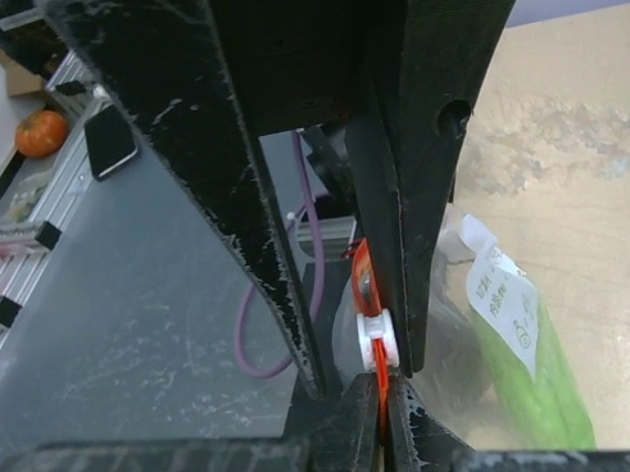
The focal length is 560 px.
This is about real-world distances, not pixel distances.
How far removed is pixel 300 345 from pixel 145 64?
77 millimetres

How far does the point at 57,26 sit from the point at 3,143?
3030 millimetres

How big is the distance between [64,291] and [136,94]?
65.8cm

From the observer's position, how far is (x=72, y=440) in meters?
0.55

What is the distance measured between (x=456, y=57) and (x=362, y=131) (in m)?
0.04

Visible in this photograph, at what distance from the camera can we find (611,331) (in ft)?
1.26

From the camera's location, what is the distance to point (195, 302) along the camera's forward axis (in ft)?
1.92

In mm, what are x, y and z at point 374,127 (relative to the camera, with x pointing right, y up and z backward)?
(14, 25, -131)

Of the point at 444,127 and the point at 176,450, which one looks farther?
the point at 444,127

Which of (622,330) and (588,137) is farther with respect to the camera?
(588,137)

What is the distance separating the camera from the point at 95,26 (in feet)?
0.27

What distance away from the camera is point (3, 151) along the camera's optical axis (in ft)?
9.02

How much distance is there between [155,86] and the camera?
9.4 centimetres

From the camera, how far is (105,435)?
53.7cm

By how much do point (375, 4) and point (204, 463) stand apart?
0.10 metres

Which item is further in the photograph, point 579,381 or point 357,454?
point 579,381

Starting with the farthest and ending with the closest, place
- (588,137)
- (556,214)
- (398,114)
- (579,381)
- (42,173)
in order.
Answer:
(42,173), (588,137), (556,214), (579,381), (398,114)

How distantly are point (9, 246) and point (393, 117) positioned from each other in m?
0.78

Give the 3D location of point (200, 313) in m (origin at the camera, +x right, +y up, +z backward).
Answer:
(-0.111, -0.077, -0.572)

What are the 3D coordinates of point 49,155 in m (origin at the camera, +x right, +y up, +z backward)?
(-1.211, 0.369, -2.759)

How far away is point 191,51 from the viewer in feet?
0.30

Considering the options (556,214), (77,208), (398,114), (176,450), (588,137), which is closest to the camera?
(176,450)

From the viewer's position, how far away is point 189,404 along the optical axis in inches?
20.22
